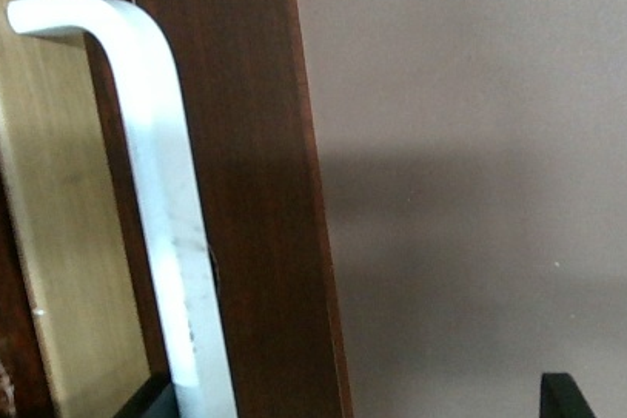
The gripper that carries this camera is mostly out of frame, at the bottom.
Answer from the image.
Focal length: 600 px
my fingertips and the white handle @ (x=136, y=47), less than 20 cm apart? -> Yes.
